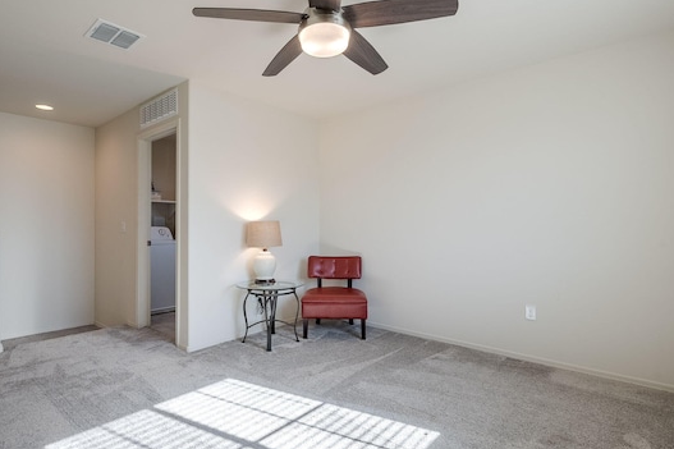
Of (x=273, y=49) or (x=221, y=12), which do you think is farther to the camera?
(x=273, y=49)

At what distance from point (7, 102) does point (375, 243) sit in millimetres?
4089

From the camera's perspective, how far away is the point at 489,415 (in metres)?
2.29

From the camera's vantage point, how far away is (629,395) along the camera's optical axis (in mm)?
2570

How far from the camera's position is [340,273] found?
416 cm

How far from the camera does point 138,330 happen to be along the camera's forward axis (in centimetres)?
388

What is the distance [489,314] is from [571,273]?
746mm

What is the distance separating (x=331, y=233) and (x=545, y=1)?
3.02 metres

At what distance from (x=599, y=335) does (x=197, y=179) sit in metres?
3.50

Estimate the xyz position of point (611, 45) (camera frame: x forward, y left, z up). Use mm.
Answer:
(2832, -2005, 1309)

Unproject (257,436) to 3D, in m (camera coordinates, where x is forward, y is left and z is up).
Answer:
(2.01, 0.43, -1.15)

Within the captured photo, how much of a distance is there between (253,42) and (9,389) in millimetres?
2950

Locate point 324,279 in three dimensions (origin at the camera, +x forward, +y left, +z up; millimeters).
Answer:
(4311, 155, -635)

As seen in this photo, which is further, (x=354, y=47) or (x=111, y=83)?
(x=111, y=83)

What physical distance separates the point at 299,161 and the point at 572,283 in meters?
2.96

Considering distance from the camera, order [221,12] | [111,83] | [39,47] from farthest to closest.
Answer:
[111,83]
[39,47]
[221,12]

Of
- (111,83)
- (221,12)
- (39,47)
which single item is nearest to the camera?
(221,12)

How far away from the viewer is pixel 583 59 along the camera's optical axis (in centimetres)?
294

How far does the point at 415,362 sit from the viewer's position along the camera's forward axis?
314cm

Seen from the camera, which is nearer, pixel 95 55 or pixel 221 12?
pixel 221 12

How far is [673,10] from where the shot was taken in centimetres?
240

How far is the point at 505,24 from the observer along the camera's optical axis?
252 centimetres

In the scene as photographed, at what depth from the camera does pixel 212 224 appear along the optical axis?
3.49 metres
